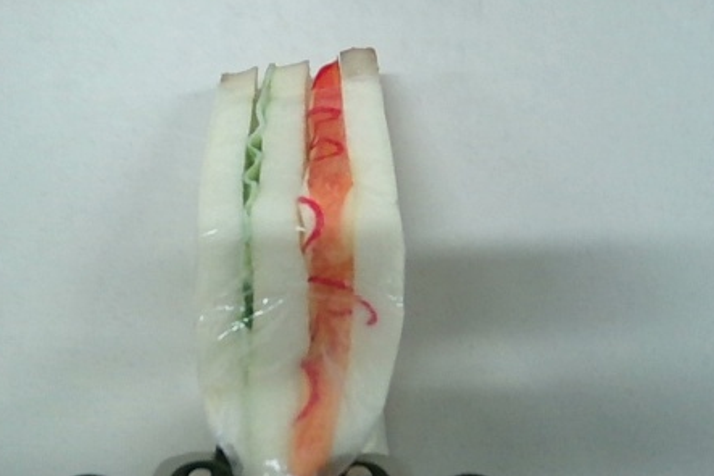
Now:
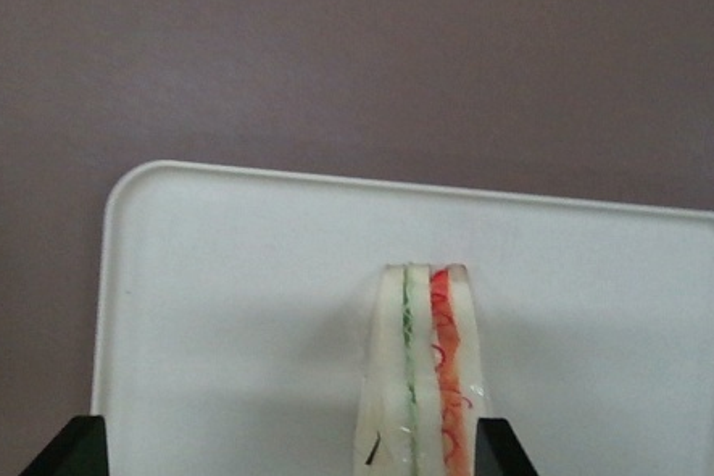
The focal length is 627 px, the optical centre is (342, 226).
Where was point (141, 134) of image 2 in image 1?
out of view
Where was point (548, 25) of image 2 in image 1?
out of view
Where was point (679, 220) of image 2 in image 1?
out of view
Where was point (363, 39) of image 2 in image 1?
out of view
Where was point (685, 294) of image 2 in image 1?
out of view
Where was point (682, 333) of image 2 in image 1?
out of view
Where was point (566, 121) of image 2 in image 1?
out of view
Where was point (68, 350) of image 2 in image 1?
out of view
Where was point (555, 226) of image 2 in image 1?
out of view
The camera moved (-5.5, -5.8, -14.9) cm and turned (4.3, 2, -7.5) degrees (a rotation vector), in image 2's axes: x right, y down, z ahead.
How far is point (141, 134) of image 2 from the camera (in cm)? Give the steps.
In image 1: out of view, so can't triangulate
Depth by eye ≈ 35.5 cm
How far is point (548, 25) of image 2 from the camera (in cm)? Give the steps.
In image 1: out of view, so can't triangulate
Depth by eye ≈ 36.1 cm
